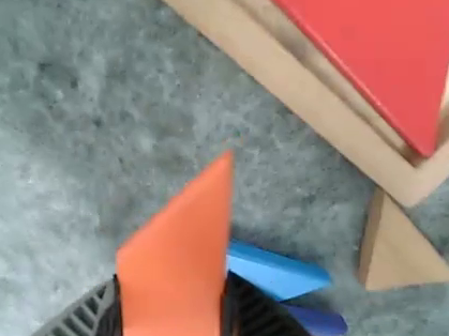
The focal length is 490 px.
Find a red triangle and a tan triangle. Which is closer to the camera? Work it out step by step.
Red triangle: pixel (368, 37), depth ≈ 11.8 cm
Tan triangle: pixel (394, 254), depth ≈ 15.3 cm
Depths: 11.8 < 15.3
Answer: red triangle
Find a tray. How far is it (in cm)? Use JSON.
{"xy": [293, 75], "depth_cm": 12.5}
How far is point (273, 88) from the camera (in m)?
0.127
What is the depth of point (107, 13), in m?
0.125
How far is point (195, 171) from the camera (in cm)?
14.8
